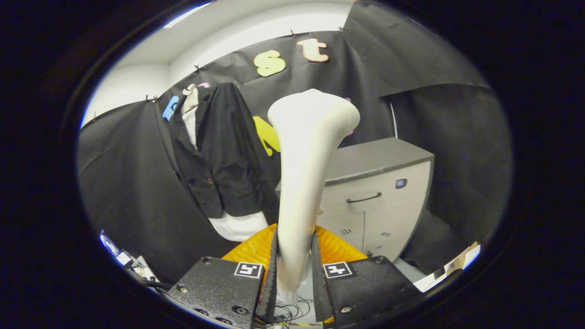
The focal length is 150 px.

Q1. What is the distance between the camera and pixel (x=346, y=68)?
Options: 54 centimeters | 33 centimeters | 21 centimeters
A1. 54 centimeters

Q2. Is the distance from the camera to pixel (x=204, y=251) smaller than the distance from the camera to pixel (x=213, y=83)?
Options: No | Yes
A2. No

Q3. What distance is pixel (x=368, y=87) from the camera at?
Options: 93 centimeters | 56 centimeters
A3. 56 centimeters

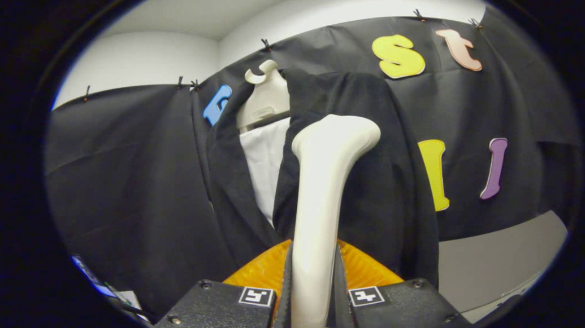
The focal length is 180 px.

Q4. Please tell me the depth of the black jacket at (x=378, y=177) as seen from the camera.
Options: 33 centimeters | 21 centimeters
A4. 21 centimeters

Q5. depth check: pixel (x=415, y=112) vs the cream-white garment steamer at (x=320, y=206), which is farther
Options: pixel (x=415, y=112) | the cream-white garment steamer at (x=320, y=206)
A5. pixel (x=415, y=112)

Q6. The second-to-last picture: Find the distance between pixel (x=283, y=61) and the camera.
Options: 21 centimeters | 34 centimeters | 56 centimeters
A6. 56 centimeters

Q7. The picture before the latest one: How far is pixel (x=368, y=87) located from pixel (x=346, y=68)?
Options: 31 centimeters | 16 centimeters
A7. 16 centimeters

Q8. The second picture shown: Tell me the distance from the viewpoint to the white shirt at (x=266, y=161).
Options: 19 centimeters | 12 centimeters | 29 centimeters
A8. 29 centimeters

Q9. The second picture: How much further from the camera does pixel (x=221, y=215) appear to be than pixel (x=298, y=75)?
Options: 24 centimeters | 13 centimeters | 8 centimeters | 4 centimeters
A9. 8 centimeters

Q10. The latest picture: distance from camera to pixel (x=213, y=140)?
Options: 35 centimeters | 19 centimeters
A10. 35 centimeters

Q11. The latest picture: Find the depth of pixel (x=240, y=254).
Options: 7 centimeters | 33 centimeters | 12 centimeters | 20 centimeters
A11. 33 centimeters

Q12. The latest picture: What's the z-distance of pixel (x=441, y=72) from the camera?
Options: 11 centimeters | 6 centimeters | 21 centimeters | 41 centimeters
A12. 41 centimeters

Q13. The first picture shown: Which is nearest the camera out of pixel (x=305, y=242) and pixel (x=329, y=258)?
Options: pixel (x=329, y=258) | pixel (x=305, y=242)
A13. pixel (x=329, y=258)

